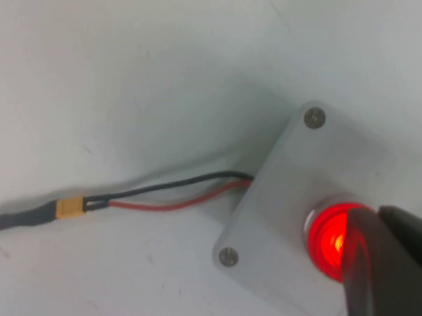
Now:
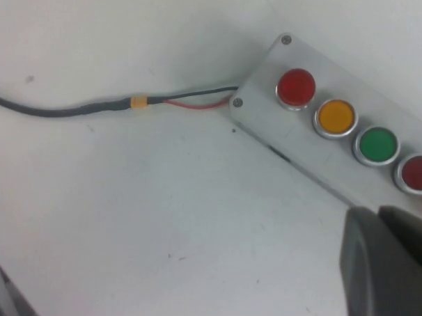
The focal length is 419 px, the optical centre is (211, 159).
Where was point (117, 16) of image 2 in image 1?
[14, 60]
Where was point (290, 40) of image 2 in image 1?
[321, 120]
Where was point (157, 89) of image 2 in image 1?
[97, 180]
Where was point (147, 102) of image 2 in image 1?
[84, 208]
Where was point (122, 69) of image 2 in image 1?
[35, 151]
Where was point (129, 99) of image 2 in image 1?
[53, 204]
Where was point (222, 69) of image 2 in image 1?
[200, 135]
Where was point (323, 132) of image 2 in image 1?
out of view
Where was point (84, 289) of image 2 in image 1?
out of view
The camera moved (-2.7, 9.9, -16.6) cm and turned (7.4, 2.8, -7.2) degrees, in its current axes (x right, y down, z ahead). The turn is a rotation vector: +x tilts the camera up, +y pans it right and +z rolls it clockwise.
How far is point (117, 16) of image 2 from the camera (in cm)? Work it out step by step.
In image 1: (14, 60)
Lens distortion: small
Without the rotation = (14, 60) rotated by (-7.4, -2.8, 7.2) degrees = (5, 89)
Parallax in x = 5 - 117 = -112 px
Pixels from centre = 5 - 211 = -206 px
Depth = (focal length · move right - pixels from centre · move ahead) / parallax = (419 · (-2.7) - (-206) · (-16.6)) / (-112) = (-1131.3 - 3419.6) / (-112) = -4550.9 / (-112) = 40.6 cm
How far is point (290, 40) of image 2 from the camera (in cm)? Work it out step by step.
In image 1: (321, 120)
Lens distortion: small
Without the rotation = (321, 120) rotated by (-7.4, -2.8, 7.2) degrees = (300, 187)
Parallax in y = 187 - 40 = 147 px
Pixels from centre = 187 - 159 = 28 px
Depth = (focal length · move down - pixels from centre · move ahead) / parallax = (419 · 9.9 - 28 · (-16.6)) / 147 = (4148.1 - (-464.8)) / 147 = 4612.9 / 147 = 31.4 cm
